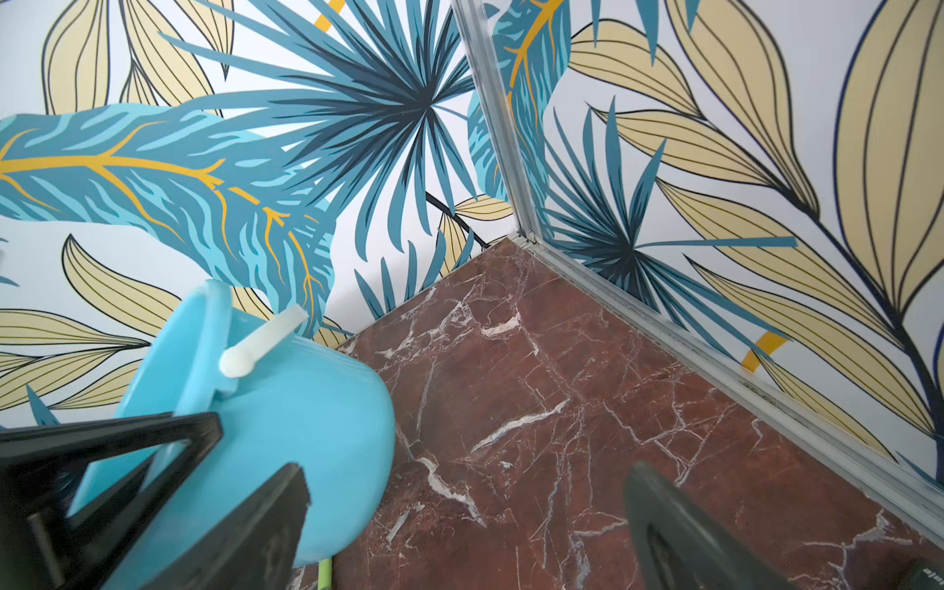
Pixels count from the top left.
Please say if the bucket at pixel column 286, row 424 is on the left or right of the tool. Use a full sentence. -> The side of the gripper that the bucket at pixel column 286, row 424 is on is the left.
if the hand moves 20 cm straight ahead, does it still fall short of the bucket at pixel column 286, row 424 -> no
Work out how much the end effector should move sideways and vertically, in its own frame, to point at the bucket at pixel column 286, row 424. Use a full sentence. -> To line the gripper up with the bucket at pixel column 286, row 424 in its own frame, it should move 12.2 cm to the left and 8.9 cm down.
